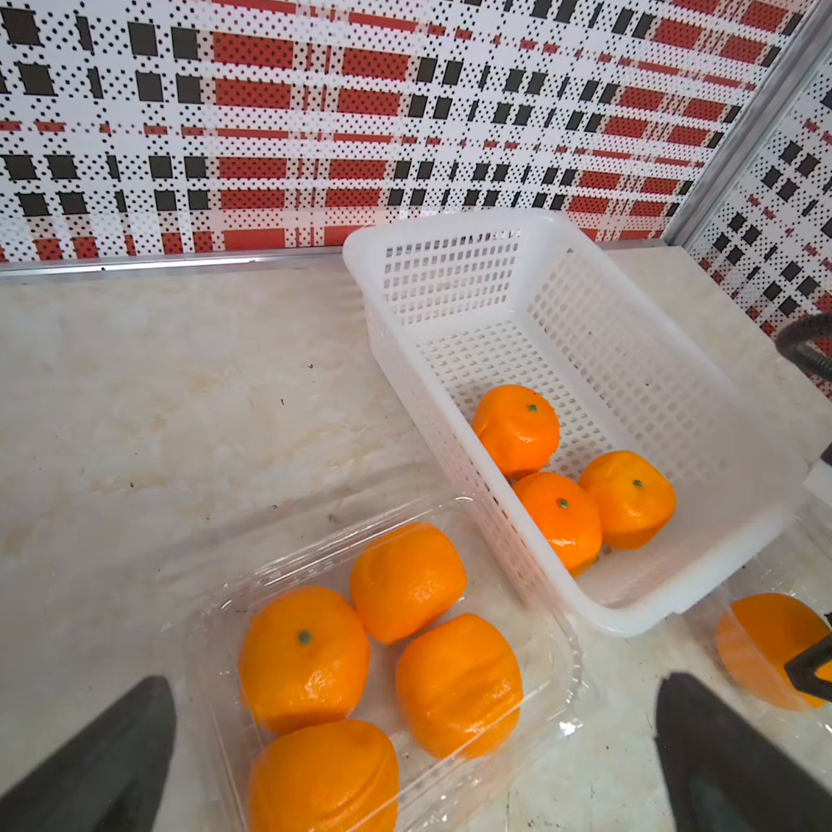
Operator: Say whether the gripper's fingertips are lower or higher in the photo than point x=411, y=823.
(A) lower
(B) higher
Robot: B
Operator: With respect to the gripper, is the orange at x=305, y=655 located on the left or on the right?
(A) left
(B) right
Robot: A
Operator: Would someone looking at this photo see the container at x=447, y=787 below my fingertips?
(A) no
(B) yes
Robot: B
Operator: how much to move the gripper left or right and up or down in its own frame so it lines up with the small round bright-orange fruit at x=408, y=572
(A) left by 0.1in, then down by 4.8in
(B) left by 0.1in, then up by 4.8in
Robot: A
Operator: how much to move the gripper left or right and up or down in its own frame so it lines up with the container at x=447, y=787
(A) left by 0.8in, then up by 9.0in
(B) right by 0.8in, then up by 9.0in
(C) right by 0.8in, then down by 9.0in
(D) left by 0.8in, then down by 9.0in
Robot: C
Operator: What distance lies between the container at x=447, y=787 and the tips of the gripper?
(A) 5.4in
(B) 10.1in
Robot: B
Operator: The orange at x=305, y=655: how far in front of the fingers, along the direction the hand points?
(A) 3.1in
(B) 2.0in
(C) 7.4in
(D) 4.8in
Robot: D
